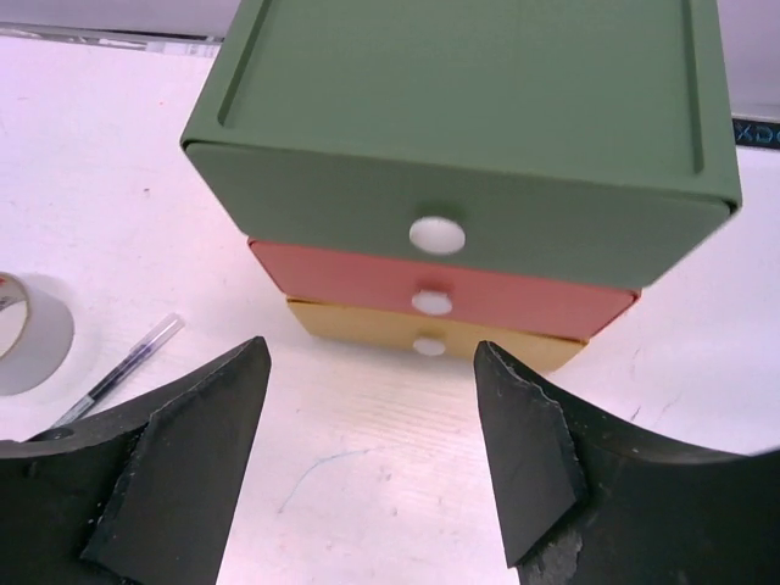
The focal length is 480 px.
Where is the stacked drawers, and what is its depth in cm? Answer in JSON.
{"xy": [462, 184], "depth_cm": 16.1}
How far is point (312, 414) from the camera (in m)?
0.344
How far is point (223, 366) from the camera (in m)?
0.116
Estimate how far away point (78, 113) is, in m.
0.470
